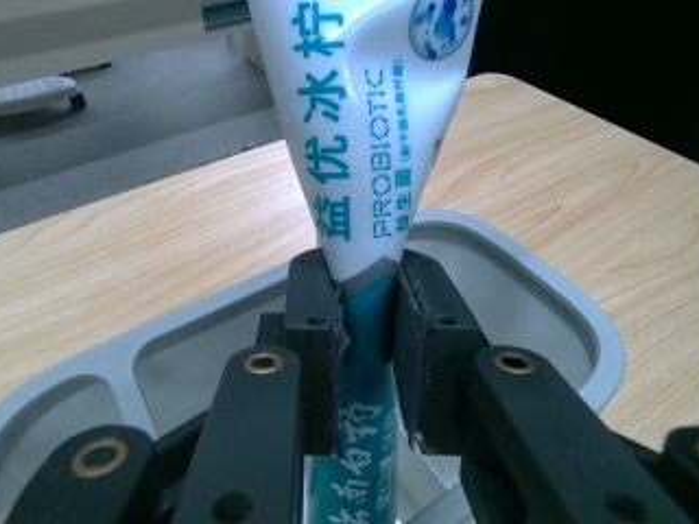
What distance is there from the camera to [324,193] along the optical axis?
85 mm

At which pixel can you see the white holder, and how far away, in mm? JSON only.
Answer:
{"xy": [549, 271], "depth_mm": 140}

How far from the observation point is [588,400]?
110mm

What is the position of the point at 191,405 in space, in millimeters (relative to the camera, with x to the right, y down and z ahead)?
(-44, 40, 128)

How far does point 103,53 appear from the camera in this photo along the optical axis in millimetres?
1135

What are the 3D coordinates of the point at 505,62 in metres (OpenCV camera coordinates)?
(0.452, -0.584, 1.417)

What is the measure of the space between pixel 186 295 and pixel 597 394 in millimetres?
221

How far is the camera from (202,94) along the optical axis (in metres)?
1.730

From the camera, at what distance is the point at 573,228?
32.8 centimetres

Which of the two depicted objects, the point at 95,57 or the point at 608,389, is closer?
the point at 608,389

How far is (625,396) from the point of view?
0.790 ft

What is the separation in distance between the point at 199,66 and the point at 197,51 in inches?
6.15

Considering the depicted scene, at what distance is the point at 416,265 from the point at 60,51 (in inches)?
51.30

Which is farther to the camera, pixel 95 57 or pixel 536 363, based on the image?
pixel 95 57

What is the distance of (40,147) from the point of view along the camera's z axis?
1.443 metres

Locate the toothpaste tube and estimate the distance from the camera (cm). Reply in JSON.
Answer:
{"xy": [370, 132], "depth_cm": 8.0}

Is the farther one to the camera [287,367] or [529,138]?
[529,138]

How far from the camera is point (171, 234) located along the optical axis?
307mm

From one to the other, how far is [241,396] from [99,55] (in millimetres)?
1340
